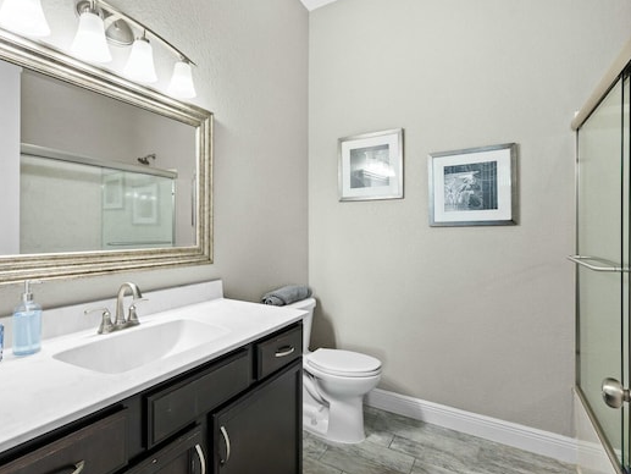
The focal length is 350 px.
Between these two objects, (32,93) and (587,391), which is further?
(587,391)

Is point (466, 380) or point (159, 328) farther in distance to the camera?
point (466, 380)

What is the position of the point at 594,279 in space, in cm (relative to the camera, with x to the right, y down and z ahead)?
(118, 18, 159)

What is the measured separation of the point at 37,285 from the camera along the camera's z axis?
108cm

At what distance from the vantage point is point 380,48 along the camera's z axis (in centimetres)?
238

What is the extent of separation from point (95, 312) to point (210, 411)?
1.87ft

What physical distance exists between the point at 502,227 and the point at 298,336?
135cm

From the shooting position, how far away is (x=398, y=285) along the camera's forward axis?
2335 mm

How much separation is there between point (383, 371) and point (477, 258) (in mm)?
958

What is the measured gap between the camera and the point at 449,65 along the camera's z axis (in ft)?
7.13

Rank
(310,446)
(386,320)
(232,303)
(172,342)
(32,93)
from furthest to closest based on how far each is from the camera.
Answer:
(386,320)
(310,446)
(232,303)
(172,342)
(32,93)

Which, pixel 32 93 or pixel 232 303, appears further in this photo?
pixel 232 303

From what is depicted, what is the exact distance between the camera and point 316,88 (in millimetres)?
2610

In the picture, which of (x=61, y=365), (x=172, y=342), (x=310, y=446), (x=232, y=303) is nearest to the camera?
(x=61, y=365)

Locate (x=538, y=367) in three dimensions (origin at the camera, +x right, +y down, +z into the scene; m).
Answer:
(1.19, 0.70, 2.00)

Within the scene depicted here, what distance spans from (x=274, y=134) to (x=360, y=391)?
5.31 ft

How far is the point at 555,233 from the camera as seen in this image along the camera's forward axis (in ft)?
6.40

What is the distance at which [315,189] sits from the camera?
2.63 m

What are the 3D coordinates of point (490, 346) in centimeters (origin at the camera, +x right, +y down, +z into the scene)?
(99, 63, 211)

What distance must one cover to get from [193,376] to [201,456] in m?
0.24

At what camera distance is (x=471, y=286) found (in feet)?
7.03

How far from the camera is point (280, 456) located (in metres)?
1.37

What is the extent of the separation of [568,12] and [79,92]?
7.76 feet
